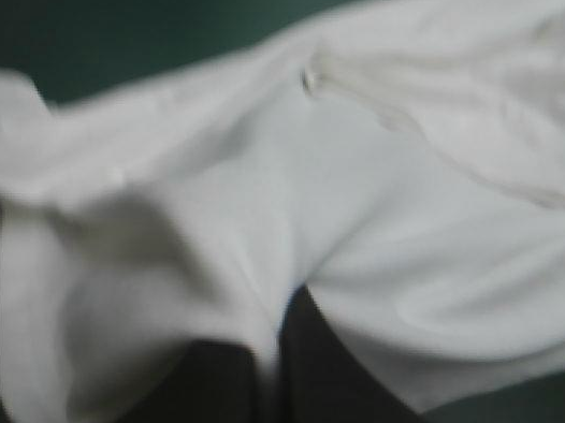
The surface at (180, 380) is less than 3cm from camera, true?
No.

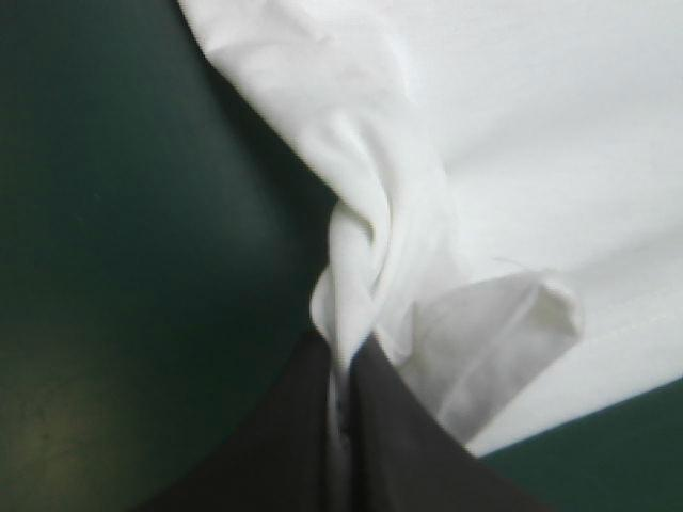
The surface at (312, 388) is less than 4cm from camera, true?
No.

